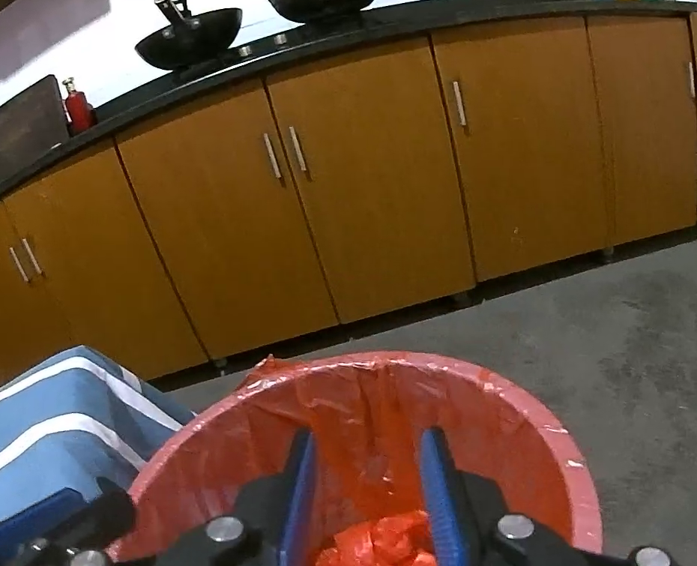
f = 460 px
Check if point (587, 423) is closer to camera than point (433, 271). Answer: yes
Check if point (112, 408) is closer to camera than point (620, 239). Answer: yes
What's the distance from my viewpoint to point (654, 253) (centimeters)? Answer: 120.1 centimetres
Tell me how far it is between point (433, 271) and point (620, 239). Report lengths in centimeters. Answer: 57.5 centimetres
Could you estimate how far point (430, 269) is from the camera (centimeters)? Answer: 117.3 centimetres
Give the depth of point (94, 271) relative to the camera. Report lengths in centimeters. Answer: 108.0 centimetres
How far is point (430, 269) to point (587, 423) (centimeters)? Answer: 56.1 centimetres
